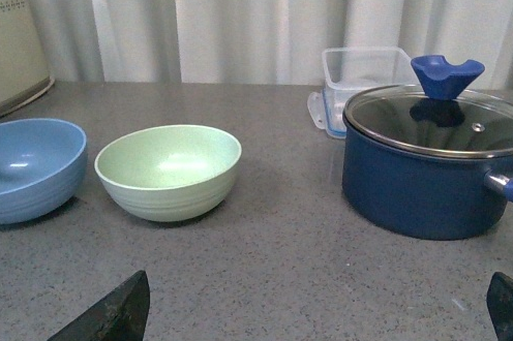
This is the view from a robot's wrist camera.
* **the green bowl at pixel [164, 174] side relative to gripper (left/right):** Left
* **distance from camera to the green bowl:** 44.7 centimetres
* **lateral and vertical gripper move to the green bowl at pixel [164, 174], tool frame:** Left: 13.0 centimetres and down: 13.9 centimetres
